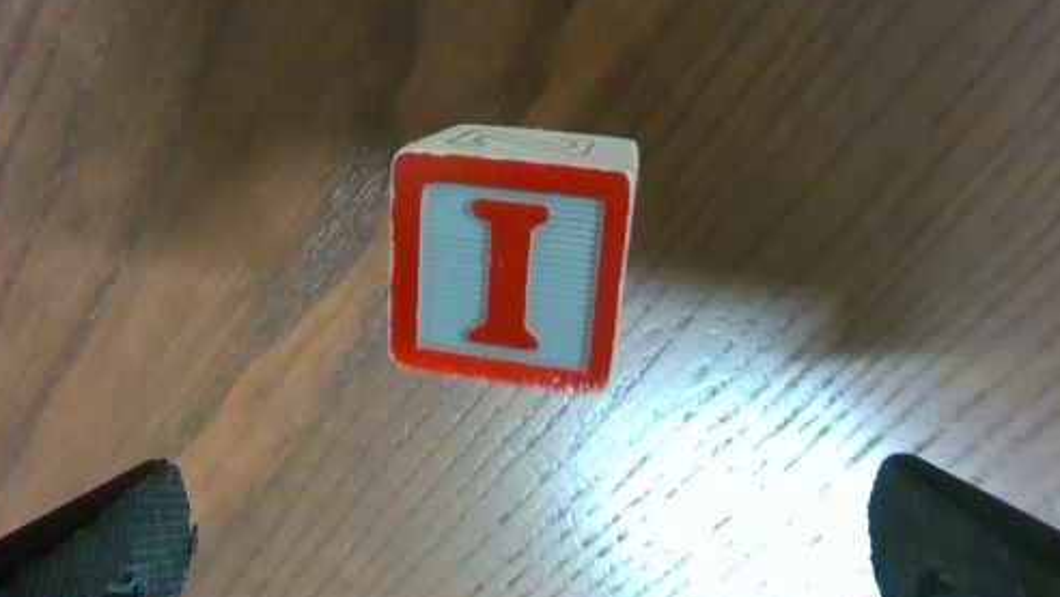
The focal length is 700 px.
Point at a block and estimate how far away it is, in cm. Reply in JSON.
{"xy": [513, 197], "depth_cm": 8.4}
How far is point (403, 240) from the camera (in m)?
0.09
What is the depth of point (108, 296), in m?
0.14
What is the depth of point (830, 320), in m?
0.11
